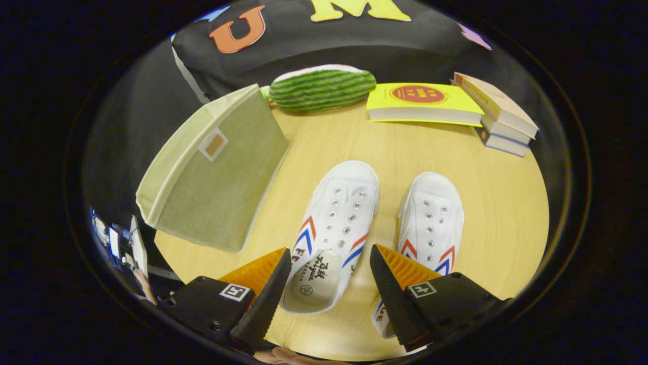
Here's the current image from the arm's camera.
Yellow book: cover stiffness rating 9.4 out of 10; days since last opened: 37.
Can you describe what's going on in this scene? A two-jawed gripper reaches over a light wooden surface toward a pair of white shoes. Behind them are a green fabric bin, a green striped plush item and some books, with colourful letters on a dark background at the top.
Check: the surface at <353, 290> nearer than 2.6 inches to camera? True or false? false
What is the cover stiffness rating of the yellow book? The yellow book's cover stiffness rating is 9.4 out of 10.
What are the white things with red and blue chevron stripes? They are a pair of canvas sneakers.
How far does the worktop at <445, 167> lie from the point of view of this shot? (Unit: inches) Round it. 9 inches
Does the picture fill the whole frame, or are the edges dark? The edges are dark, with the scene showing inside a rounded fisheye view.
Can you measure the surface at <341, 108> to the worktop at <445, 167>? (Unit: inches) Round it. 12 inches
